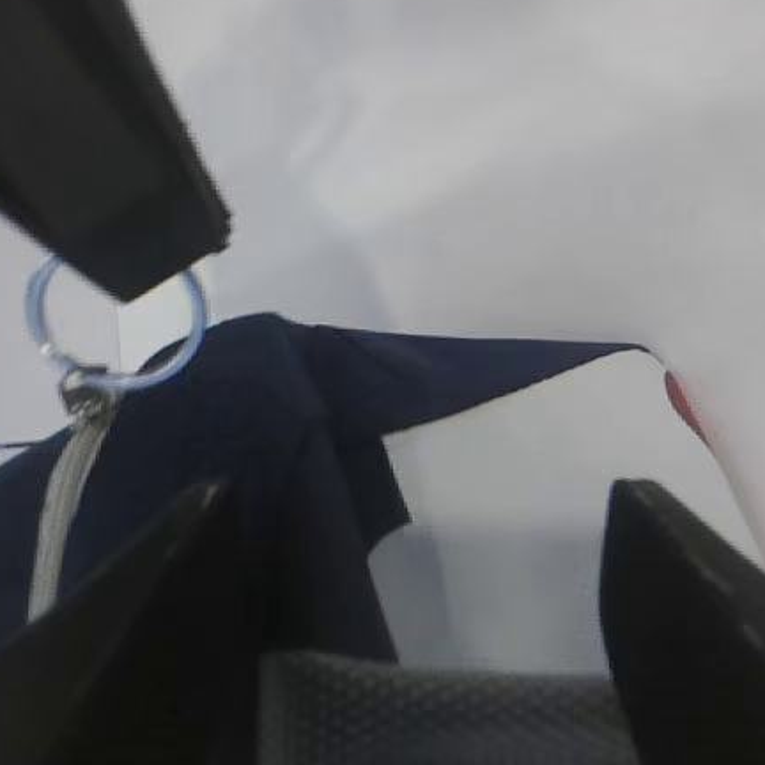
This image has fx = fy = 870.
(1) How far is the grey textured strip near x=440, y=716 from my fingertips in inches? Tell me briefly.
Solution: That's about 0.9 inches.
